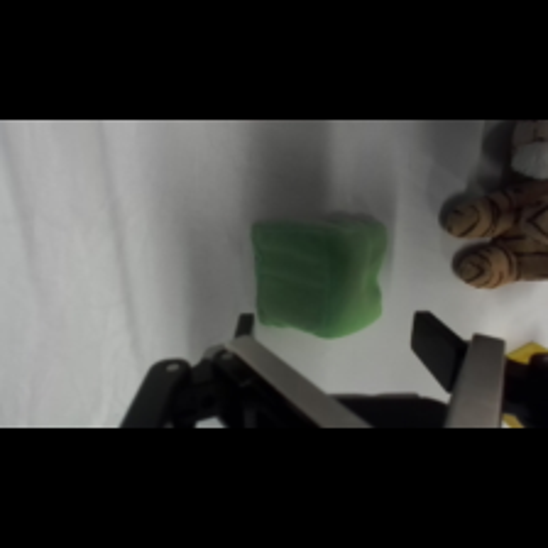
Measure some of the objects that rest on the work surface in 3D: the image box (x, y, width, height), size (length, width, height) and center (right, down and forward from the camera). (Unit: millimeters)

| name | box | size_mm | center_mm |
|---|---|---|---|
| green block | [252, 220, 135, 118] | [93, 74, 46] | [33, 2, 205] |

